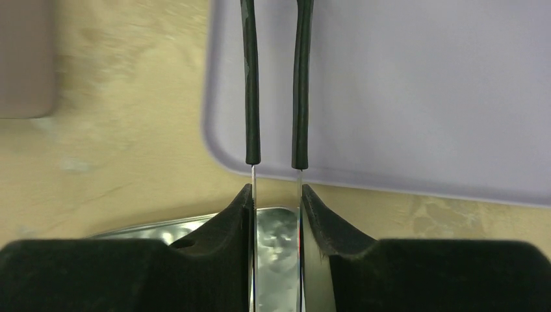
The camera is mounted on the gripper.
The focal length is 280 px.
Q: Depth of the spot at <288, 116> from the viewer?
A: 211 mm, roughly.
Q: Camera distance of the spot at <185, 151>?
A: 214 mm.
Q: What's the z-distance of the spot at <18, 84> from the camera?
A: Maybe 179 mm.
Q: I want to know how far the spot at <459, 200> is from the camera.
A: It's 231 mm away.
Q: How far away from the viewer does the spot at <534, 29> sit?
A: It's 208 mm away.
